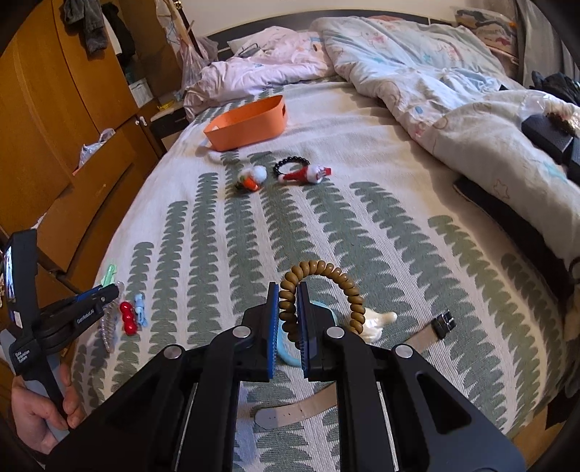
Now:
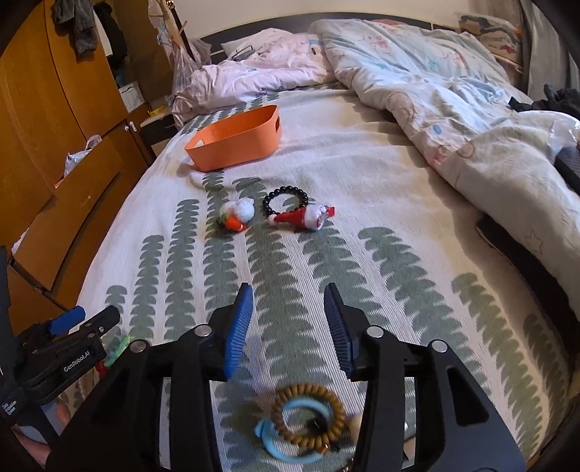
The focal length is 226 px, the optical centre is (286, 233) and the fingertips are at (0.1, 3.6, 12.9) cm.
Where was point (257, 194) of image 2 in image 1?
[268, 163]
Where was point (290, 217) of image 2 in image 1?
[296, 175]
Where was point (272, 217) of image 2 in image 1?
[281, 177]
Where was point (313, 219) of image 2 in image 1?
[313, 174]
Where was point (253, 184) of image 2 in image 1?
[265, 156]
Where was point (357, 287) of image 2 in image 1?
[349, 220]
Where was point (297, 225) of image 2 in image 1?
[301, 180]
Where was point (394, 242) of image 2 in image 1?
[379, 191]
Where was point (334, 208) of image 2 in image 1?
[330, 169]
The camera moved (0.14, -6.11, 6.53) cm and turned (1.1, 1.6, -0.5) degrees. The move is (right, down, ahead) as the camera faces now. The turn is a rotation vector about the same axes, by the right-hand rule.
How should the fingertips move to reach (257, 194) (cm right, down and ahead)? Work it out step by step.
Match in image 1: (268, 163)
Lens distortion: too large to triangulate
Depth ≈ 34.0 cm
Right of the camera = (x - centre x) * depth / focal length = (257 - 286) * 34.0 / 226 = -4.4 cm
Down from the camera = (y - centre y) * depth / focal length = (194 - 233) * 34.0 / 226 = -5.9 cm
From the fingertips = (right, down, depth) - fingertips = (-4.4, -5.9, 34.0) - (0.1, 3.6, 12.9) = (-4.5, -9.5, 21.1) cm
Is that point where the fingertips would close? no
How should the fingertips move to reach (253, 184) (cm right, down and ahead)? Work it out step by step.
Match in image 1: (265, 156)
Lens distortion: too large to triangulate
Depth ≈ 34.6 cm
Right of the camera ≈ -5.1 cm
Down from the camera ≈ -7.7 cm
From the fingertips = (right, down, depth) - fingertips = (-5.1, -7.7, 34.6) - (0.1, 3.6, 12.9) = (-5.2, -11.3, 21.7) cm
Is that point where the fingertips would close? no
